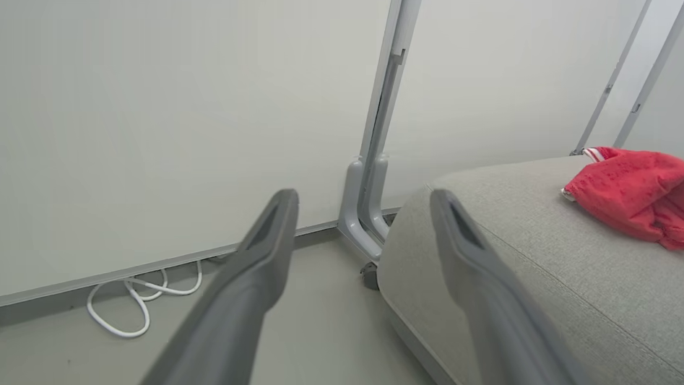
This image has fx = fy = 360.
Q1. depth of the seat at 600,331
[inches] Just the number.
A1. 13.3

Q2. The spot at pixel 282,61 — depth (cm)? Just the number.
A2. 60.8

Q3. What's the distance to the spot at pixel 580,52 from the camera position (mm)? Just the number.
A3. 1038

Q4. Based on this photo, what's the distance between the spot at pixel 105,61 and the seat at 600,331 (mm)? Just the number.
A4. 680

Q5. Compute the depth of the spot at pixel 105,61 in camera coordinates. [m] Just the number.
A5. 0.487

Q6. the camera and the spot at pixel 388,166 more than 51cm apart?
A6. Yes

